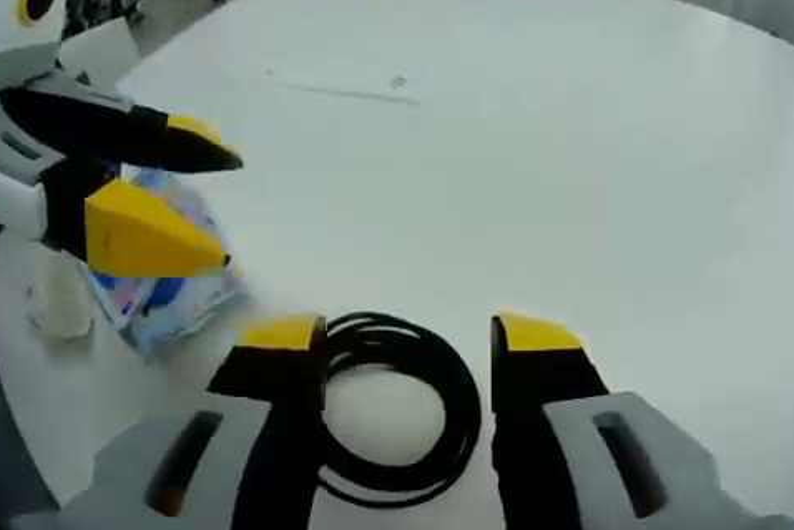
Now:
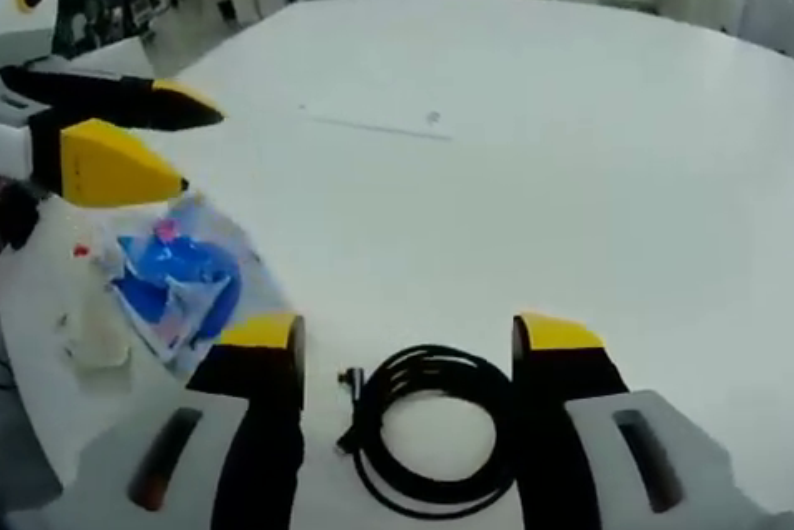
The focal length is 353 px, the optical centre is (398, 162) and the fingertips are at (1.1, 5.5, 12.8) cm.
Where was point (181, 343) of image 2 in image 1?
[135, 309]
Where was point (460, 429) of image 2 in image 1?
[405, 407]
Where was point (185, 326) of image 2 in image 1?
[138, 292]
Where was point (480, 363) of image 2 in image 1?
[426, 335]
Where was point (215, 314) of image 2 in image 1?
[166, 281]
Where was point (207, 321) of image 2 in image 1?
[158, 288]
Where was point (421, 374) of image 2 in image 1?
[362, 346]
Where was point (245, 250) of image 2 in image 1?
[202, 216]
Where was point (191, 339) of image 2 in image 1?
[144, 306]
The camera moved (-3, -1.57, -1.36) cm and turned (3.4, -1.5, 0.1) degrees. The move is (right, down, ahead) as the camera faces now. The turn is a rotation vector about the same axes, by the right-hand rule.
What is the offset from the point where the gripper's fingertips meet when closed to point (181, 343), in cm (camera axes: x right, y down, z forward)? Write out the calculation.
Same point in image 1: (135, 309)
Lens distortion: too large to triangulate
Estimated depth ≈ 21.5 cm
Right of the camera ≈ -17.3 cm
Down from the camera ≈ 14.5 cm
From the fingertips = (right, down, depth) − fingertips = (-17.3, 14.5, 21.5) − (1.1, 5.5, 12.8) = (-18.4, 9.0, 8.7) cm
Between the fingers? no
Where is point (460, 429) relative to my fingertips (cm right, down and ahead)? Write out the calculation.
Same point in image 1: (405, 407)
Lens distortion: too large to triangulate
Estimated depth ≈ 17.0 cm
Right of the camera ≈ 3.9 cm
Down from the camera ≈ 16.6 cm
From the fingertips = (right, down, depth) − fingertips = (3.9, 16.6, 17.0) − (1.1, 5.5, 12.8) = (2.8, 11.1, 4.2) cm
Between the fingers? no
